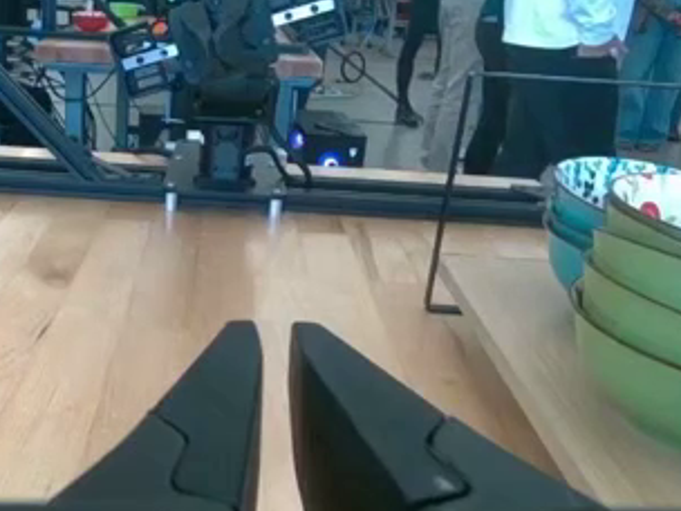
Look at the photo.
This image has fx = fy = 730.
> How far does the point at (x=28, y=287) lie from the point of view of this shot?
Roughly 52.4 cm.
> Out of the point at (x=196, y=263) and the point at (x=355, y=341), which one is the farther away?
The point at (x=196, y=263).
> Would the point at (x=679, y=346) be farther from the viewpoint than the point at (x=437, y=191)?
No.
> Tell me whether the point at (x=617, y=465) is closer to the camera than the point at (x=287, y=332).
Yes.
